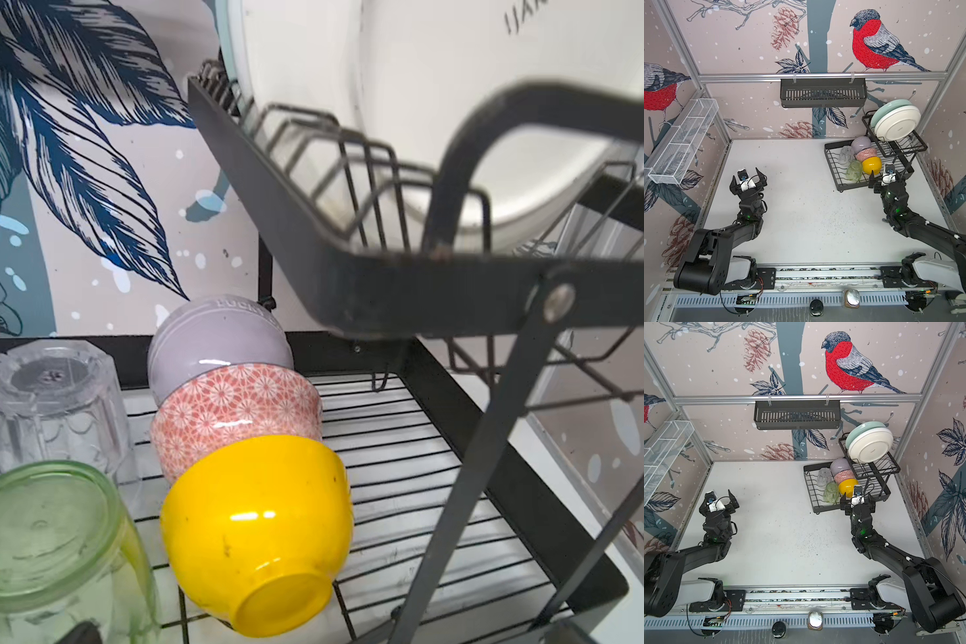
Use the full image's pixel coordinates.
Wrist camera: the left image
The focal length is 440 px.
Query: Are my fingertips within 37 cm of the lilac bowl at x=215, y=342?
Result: Yes.
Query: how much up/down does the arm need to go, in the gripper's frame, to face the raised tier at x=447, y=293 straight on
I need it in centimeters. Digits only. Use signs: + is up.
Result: 6.2
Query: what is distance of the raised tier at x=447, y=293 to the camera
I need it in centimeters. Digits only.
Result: 9.4
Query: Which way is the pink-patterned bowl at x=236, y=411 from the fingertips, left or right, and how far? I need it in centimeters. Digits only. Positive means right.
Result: -4.9
